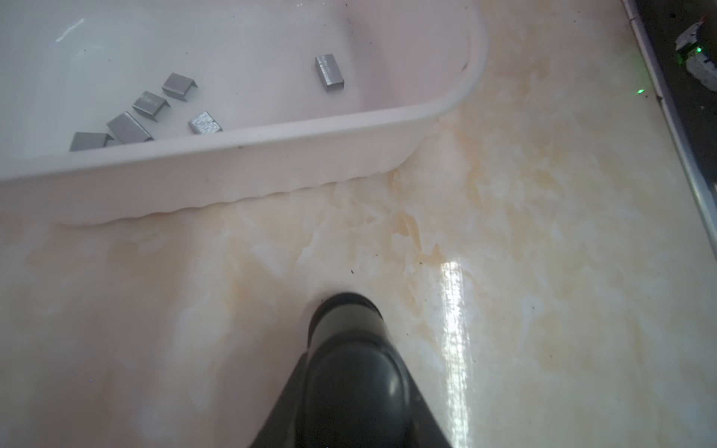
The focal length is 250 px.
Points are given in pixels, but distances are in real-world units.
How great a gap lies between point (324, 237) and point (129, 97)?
0.489ft

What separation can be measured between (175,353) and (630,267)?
0.263 meters

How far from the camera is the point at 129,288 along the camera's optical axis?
0.126 metres

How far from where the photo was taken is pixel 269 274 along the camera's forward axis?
13.4cm

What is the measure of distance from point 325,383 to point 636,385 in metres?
0.183

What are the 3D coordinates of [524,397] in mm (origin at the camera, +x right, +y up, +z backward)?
(90, -83, -128)

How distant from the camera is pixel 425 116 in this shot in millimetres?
93

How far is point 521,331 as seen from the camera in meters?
0.138

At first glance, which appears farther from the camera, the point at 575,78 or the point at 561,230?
the point at 575,78

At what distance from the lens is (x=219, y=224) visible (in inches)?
5.50

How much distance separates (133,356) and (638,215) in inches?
12.03

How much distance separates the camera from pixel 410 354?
0.129 meters

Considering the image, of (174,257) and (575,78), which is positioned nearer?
(174,257)

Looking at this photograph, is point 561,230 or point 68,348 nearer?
point 68,348

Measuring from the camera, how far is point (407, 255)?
14.4 centimetres

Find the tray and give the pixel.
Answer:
(272, 162)

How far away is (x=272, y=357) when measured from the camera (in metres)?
0.123

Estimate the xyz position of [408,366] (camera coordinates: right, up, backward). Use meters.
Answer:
(0.030, -0.068, -0.127)
